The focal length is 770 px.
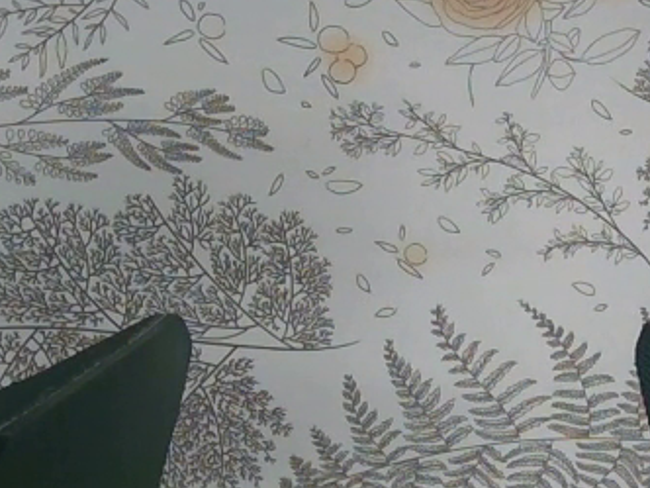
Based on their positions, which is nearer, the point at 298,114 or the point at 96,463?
the point at 96,463

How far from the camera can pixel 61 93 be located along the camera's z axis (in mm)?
239

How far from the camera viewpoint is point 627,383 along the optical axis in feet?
0.840

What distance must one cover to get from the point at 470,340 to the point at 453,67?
89 mm

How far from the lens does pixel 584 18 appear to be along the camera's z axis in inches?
9.33

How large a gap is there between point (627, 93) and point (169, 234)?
153 mm

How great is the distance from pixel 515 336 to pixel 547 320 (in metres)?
0.012

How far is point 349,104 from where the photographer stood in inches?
9.47

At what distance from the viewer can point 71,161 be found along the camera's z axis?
24.2cm

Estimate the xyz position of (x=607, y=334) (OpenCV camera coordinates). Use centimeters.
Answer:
(9.7, 3.1, 25.3)

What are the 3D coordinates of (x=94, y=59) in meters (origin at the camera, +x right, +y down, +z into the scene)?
(-0.068, -0.055, 0.238)

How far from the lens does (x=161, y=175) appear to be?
0.799 ft

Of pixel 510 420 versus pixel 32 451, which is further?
pixel 510 420

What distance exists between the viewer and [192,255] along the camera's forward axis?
0.247 meters

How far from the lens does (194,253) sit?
247mm

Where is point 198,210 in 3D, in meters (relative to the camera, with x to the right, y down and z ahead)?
(-0.039, -0.010, 0.245)

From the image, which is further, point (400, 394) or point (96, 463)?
point (400, 394)

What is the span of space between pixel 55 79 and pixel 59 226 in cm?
4.4

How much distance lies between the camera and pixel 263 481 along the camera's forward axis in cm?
25.9

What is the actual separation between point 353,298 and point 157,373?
0.118 m

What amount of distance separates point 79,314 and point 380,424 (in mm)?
103
